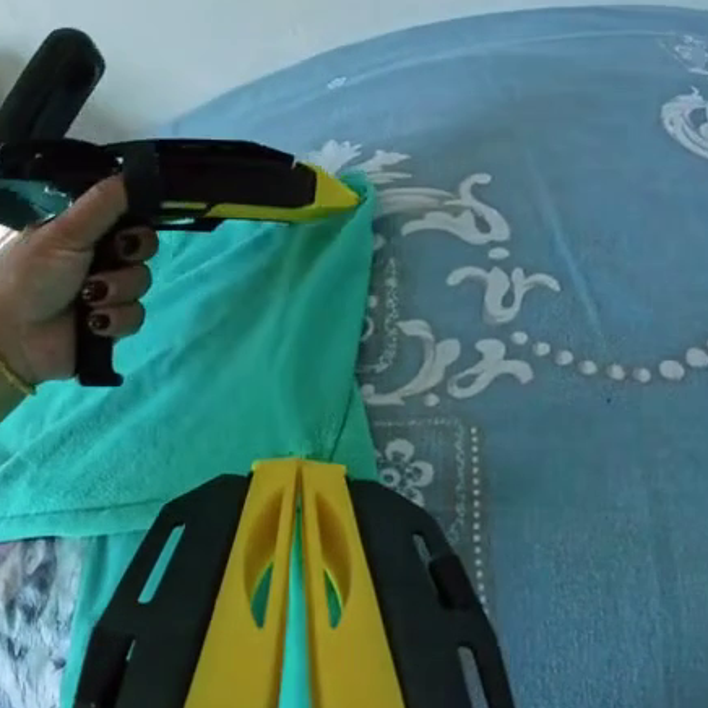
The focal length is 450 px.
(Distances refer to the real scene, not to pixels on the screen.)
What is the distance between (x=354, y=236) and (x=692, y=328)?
20.8 centimetres

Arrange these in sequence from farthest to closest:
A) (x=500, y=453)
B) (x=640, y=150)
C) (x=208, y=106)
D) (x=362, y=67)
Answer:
(x=208, y=106), (x=362, y=67), (x=640, y=150), (x=500, y=453)

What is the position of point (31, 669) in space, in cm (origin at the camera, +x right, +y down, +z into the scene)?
(-21.5, 19.9, 20.0)

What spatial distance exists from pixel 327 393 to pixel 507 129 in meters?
0.278

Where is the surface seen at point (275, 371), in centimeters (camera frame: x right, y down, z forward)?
(-4.6, 0.9, 26.4)

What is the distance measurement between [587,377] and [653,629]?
0.117 meters

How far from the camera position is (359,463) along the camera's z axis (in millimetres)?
215

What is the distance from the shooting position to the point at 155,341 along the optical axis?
340 millimetres

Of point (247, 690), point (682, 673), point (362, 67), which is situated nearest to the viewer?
point (247, 690)

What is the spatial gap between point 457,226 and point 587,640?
25.1 centimetres

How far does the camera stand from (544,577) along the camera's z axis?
16.1 centimetres

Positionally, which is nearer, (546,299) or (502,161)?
(546,299)

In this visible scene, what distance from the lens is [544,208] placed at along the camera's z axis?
28.8 cm

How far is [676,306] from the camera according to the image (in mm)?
215

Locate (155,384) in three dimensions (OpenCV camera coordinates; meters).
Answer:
(-0.143, 0.017, 0.311)

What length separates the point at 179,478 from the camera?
9.86 inches

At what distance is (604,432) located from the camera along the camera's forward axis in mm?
190

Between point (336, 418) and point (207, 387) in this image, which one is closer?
point (336, 418)

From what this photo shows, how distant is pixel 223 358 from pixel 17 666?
26.8 centimetres

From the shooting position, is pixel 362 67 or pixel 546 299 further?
pixel 362 67

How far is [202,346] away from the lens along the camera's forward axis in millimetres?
314

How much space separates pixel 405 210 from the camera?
0.333m

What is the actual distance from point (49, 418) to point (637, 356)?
43.8cm
